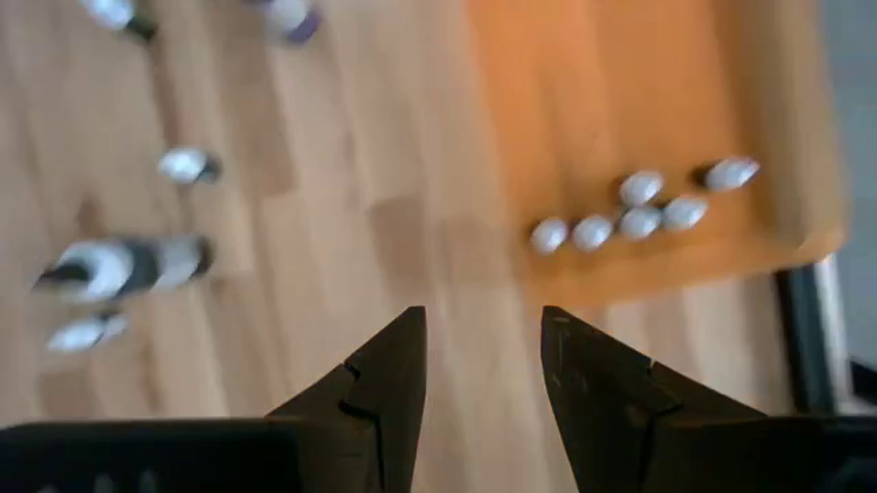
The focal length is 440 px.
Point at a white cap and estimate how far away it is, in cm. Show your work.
Location: (592, 232)
Opposite edges: (577, 247), (604, 220)
Span in pixels = √((604 - 577)² + (247 - 220)²) = 38 px
Real span ≈ 2.4 cm
Depth = focal length · real span / span in pixels = 440 · 2.4 / 38 = 27.8 cm
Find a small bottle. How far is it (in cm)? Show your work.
Location: (114, 267)
Opposite edges: (119, 238), (126, 294)
Span in pixels = √((126 - 119)² + (294 - 238)²) = 56 px
Real span ≈ 3.0 cm
Depth = focal length · real span / span in pixels = 440 · 3.0 / 56 = 23.6 cm
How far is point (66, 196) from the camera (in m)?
0.313
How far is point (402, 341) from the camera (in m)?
0.083
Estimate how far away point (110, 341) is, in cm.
31.8
